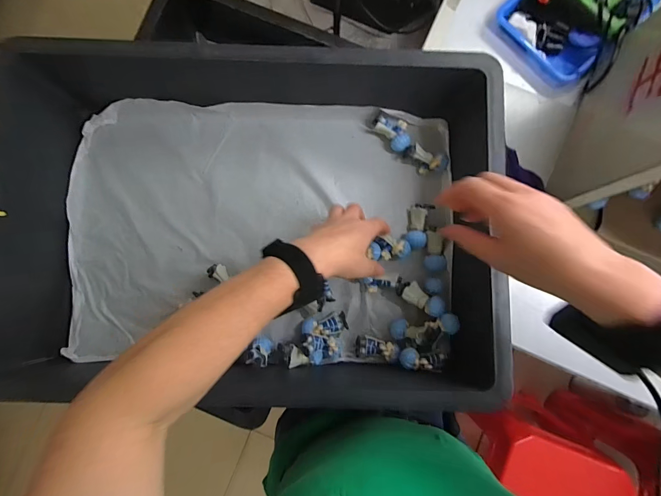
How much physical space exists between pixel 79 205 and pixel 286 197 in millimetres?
286

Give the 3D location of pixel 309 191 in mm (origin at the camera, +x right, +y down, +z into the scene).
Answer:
(-31, -79, 477)

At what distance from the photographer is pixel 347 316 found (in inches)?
18.32

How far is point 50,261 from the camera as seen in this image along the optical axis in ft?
1.334

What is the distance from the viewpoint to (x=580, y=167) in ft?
1.538

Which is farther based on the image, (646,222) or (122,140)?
(646,222)

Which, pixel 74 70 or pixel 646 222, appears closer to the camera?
pixel 74 70

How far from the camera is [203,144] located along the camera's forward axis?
47.8 centimetres

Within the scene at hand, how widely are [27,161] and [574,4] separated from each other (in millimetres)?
820

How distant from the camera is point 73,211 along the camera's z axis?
43.8 centimetres

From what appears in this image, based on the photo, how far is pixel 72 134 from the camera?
448mm

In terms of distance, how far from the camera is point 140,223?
45.5cm

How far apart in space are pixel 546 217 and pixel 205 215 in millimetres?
395

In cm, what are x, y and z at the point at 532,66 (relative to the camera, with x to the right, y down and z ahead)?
(33.4, -30.0, 58.2)

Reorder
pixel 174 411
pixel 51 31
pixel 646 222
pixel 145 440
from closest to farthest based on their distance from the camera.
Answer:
pixel 145 440
pixel 174 411
pixel 646 222
pixel 51 31

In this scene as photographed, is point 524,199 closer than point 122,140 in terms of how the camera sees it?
Yes

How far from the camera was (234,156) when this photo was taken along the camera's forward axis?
0.475 metres

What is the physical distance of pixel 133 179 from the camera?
1.524 ft

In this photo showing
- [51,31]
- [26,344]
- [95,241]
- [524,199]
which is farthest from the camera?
[51,31]

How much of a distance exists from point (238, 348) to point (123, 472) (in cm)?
10.1

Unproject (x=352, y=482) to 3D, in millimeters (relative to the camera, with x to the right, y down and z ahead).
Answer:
(15, 164, 226)

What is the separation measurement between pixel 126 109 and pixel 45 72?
0.091m

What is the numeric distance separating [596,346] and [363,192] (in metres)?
0.315
